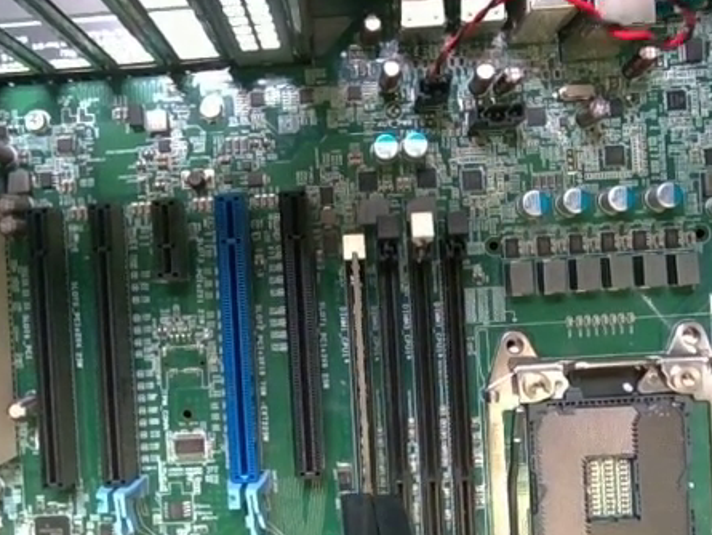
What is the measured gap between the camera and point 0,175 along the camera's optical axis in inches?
7.96

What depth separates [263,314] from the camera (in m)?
0.205

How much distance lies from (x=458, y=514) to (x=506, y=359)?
0.052 m

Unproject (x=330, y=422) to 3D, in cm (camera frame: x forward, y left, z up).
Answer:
(20.4, 0.8, -5.0)

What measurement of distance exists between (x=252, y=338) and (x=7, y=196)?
0.091 m

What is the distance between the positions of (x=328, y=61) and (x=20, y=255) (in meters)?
0.120

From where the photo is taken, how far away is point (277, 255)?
8.07 inches

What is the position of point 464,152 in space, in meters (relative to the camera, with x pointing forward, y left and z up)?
(0.207, -0.035, 0.037)

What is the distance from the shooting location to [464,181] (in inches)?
8.11

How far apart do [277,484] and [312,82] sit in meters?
0.132

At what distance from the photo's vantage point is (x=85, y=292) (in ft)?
0.666

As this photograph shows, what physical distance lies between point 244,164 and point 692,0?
0.152 metres

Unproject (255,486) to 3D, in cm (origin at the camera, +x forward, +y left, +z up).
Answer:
(19.1, 3.1, -6.7)

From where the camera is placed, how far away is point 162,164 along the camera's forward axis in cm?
20.5

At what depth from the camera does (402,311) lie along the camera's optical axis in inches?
8.03

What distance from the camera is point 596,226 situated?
0.207 meters

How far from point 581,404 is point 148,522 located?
0.479 feet

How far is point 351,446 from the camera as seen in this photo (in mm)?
204
